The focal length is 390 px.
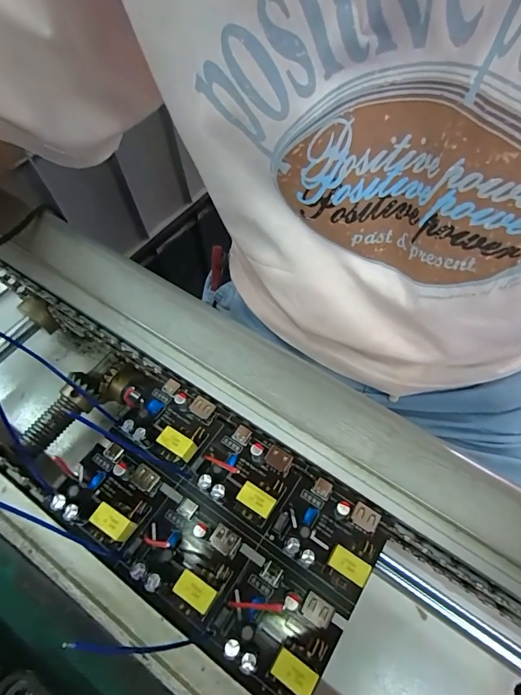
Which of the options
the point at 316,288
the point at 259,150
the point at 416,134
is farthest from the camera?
the point at 316,288

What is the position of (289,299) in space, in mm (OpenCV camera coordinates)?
(23, -36, 297)

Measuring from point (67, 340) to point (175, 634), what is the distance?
0.920ft

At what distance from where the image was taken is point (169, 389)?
233 mm

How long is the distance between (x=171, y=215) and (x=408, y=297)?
67.7 centimetres

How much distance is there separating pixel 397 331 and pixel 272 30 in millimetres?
185

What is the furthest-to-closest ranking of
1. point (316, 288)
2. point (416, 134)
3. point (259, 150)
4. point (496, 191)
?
point (316, 288) > point (259, 150) > point (416, 134) > point (496, 191)

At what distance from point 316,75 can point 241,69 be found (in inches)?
1.43

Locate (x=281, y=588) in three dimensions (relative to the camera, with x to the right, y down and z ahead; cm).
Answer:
(1.0, 11.4, 18.3)

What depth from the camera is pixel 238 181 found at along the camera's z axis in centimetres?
24.5

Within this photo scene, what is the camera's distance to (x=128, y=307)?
10.00 inches

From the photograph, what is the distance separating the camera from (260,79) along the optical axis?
0.191 metres

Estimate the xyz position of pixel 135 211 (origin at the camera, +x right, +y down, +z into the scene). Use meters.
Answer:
(-0.226, -0.249, 0.738)

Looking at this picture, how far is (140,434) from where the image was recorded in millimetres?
208

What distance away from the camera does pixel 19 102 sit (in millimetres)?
244

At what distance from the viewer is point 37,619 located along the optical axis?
16.7 centimetres

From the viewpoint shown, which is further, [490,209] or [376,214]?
[376,214]

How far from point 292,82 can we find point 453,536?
23.4 centimetres

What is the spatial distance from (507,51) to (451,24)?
0.032 meters

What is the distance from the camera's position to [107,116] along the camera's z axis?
0.281m

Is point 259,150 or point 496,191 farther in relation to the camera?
point 259,150

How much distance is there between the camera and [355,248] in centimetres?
25.2

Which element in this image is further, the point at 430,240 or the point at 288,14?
the point at 430,240
